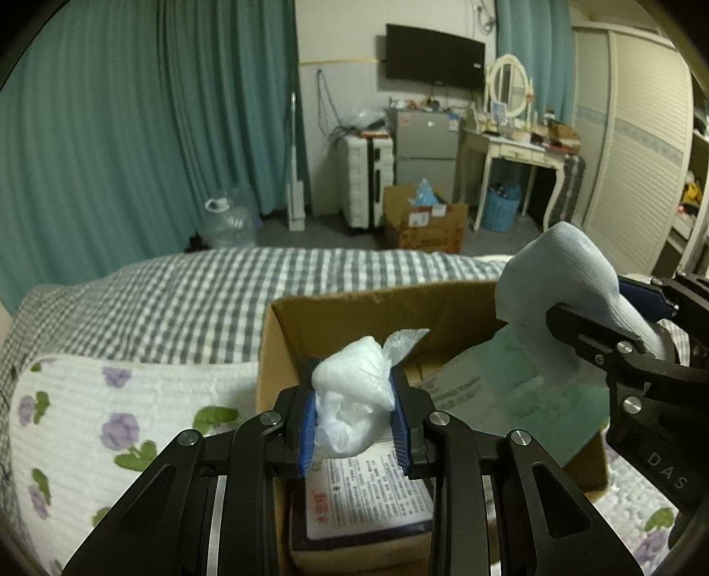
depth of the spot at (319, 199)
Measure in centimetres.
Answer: 193.2 cm
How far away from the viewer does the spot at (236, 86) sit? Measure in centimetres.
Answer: 131.9 cm
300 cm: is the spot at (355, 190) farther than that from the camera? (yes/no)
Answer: No
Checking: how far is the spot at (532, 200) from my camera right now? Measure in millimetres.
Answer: 1881 mm
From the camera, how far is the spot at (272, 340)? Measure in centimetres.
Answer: 16.5 cm
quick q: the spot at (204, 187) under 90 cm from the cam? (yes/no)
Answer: No
